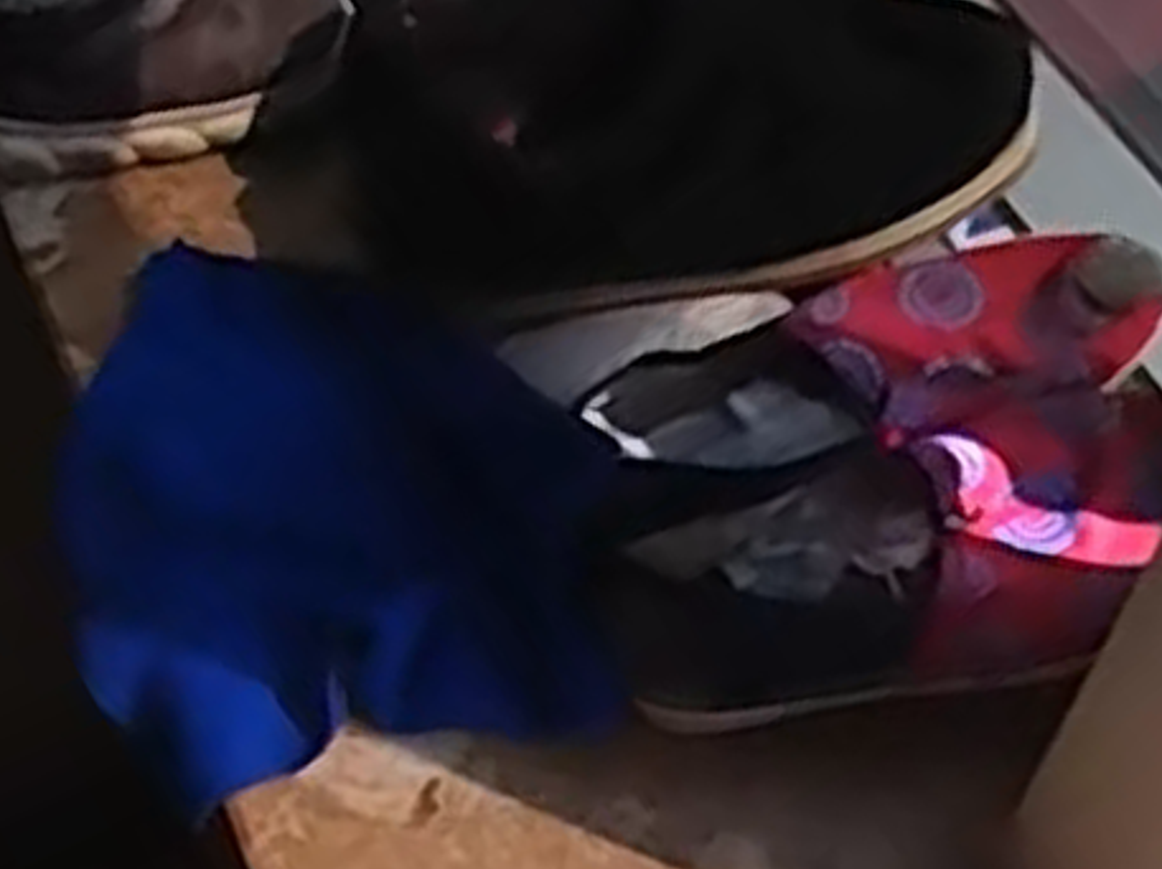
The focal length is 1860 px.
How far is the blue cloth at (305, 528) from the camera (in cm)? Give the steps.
Edge pixels: (57, 491), (615, 491)
Real size ≈ 21.8 cm
Size in the image = 615 − 57 = 558 px
Distance from the camera = focal length × real size ÷ size in the image = 1860 × 21.8 ÷ 558 = 72.7 cm
